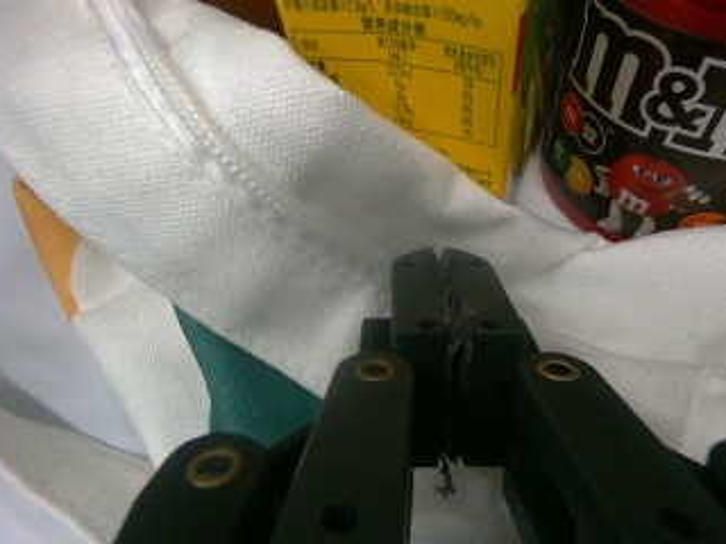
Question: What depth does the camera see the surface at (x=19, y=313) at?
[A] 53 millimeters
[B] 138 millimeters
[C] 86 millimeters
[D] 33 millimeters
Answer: B

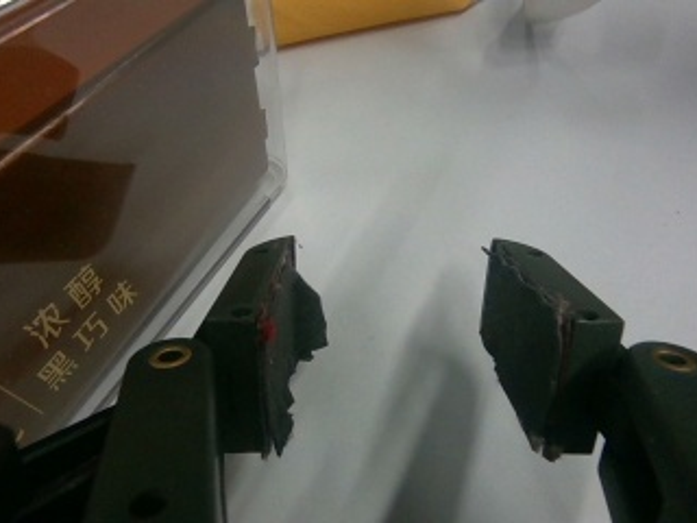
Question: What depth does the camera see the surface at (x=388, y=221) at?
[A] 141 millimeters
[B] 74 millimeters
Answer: A

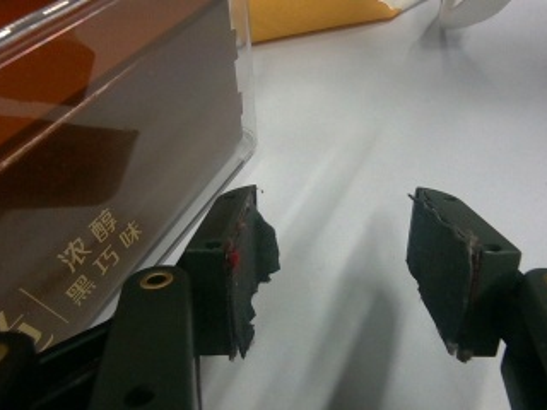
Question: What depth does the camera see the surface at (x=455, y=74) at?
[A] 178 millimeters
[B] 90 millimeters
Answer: A

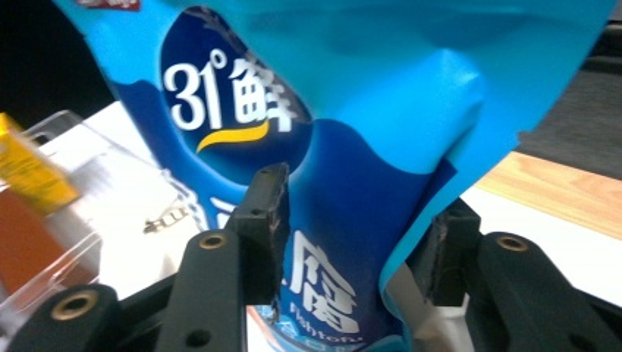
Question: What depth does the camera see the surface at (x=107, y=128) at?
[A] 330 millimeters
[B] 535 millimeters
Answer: B

